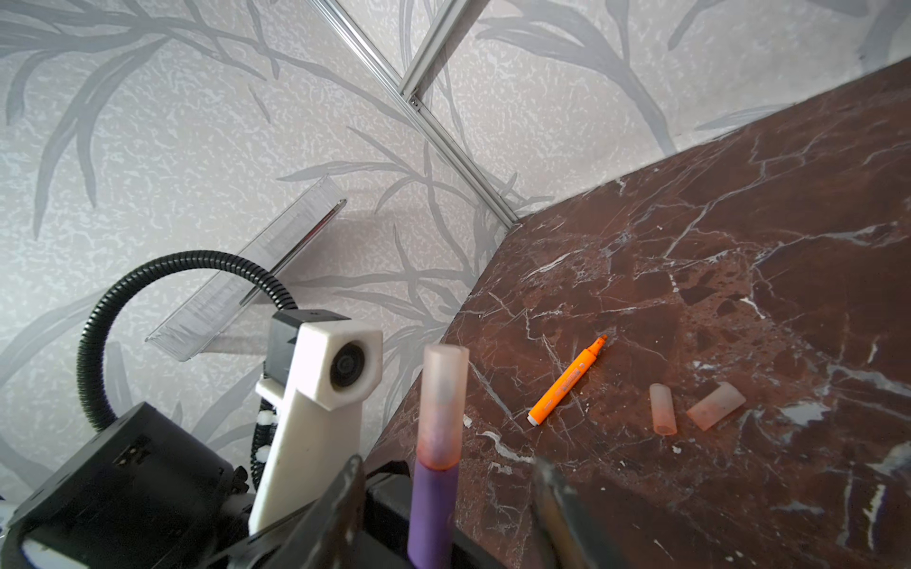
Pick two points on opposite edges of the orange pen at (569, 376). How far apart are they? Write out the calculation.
True size ~ 12.3 cm
Edges: (530, 422), (606, 335)
Apparent size = sqrt((606 - 530)**2 + (422 - 335)**2) = 116 px
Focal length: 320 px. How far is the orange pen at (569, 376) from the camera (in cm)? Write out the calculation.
Distance = focal length * true size / apparent size = 320 * 12.3 / 116 = 33.9 cm
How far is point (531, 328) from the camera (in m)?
0.481
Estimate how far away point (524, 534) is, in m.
0.291
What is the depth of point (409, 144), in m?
0.770
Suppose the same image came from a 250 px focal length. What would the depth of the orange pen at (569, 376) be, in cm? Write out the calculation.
Distance = focal length * true size / apparent size = 250 * 12.3 / 116 = 26.5 cm
